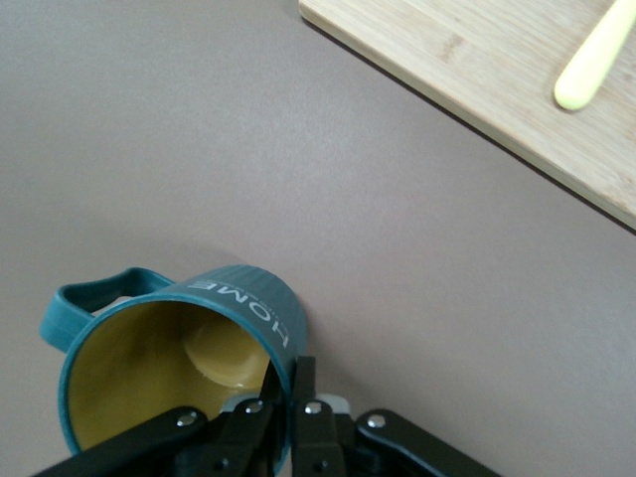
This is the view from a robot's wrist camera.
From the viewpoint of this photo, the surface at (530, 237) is 0.246 meters away.
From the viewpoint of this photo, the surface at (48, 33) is 0.264 meters away.
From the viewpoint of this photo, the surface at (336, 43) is 0.259 meters away.
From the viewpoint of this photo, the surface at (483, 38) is 0.238 meters away.
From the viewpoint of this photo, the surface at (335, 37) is 0.256 meters away.
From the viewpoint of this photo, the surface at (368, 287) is 0.248 meters away.
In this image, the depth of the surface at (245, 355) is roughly 0.223 meters.
